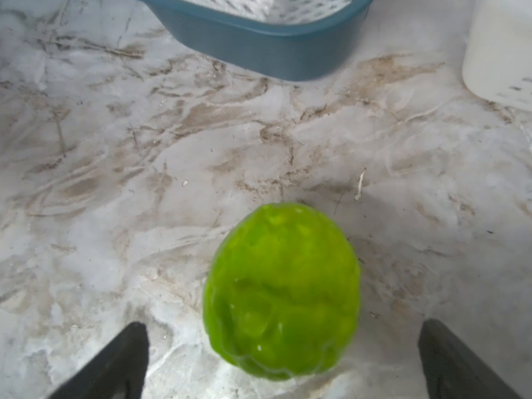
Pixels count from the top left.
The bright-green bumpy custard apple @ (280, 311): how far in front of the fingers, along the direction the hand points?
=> 1.5 cm.
